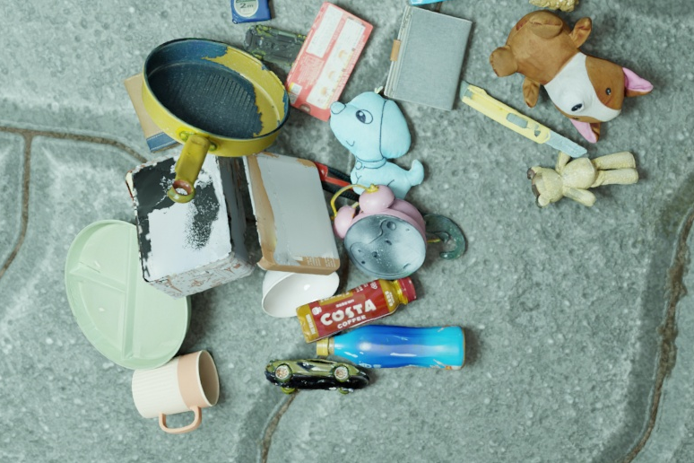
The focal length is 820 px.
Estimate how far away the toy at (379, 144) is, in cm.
118.1
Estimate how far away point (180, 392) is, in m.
1.185
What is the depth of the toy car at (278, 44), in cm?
117.7
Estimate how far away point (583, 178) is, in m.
1.145
